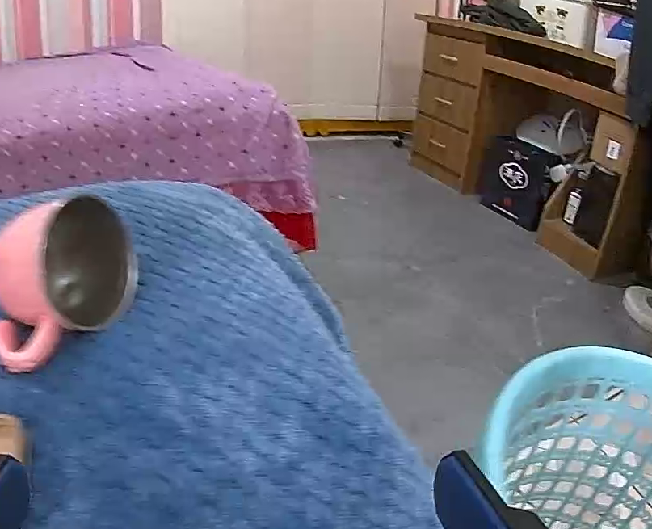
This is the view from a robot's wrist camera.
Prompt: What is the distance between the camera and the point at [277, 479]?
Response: 19.5 cm.

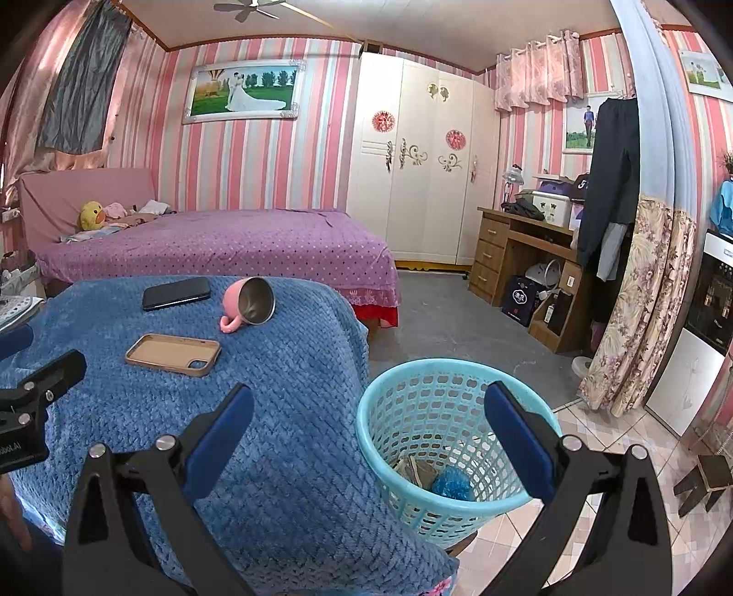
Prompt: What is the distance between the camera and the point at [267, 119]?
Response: 243.9 cm.

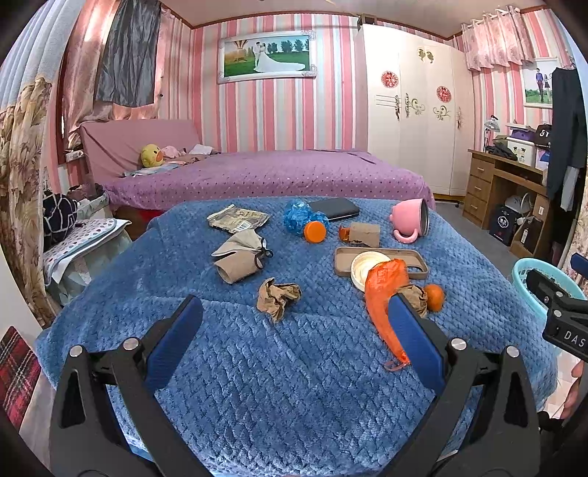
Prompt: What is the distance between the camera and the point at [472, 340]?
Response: 18.0 cm.

